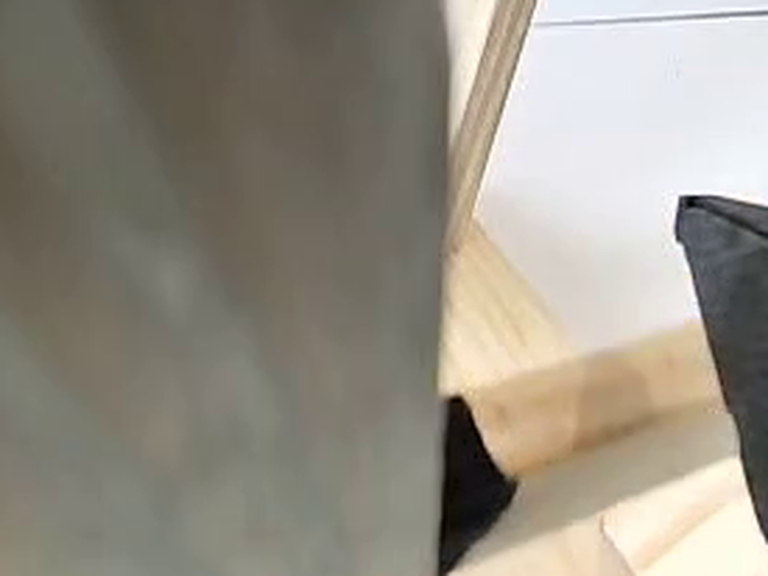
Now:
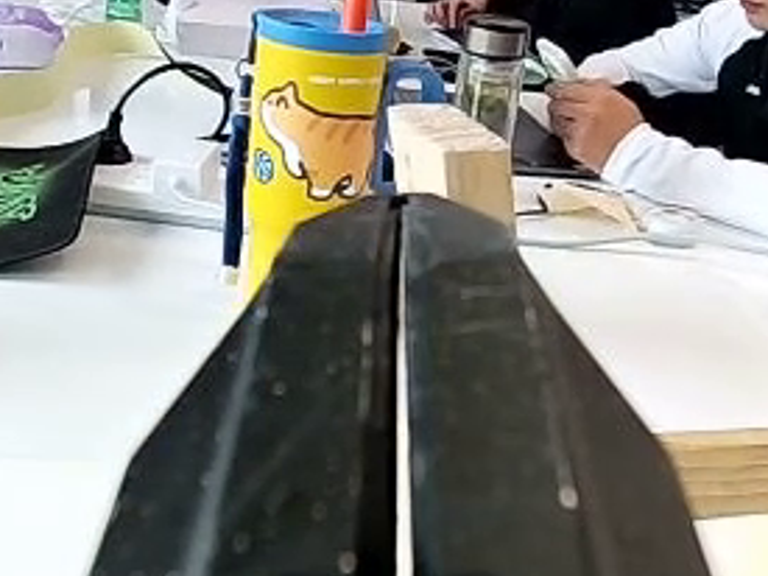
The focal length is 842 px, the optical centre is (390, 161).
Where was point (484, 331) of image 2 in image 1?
on the gripper
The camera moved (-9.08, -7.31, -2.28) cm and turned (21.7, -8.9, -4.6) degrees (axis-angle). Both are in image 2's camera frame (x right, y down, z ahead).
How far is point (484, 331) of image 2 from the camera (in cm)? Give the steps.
Same point in image 1: it moves with the camera, so can't triangulate
Depth by eye ≈ 6.7 cm
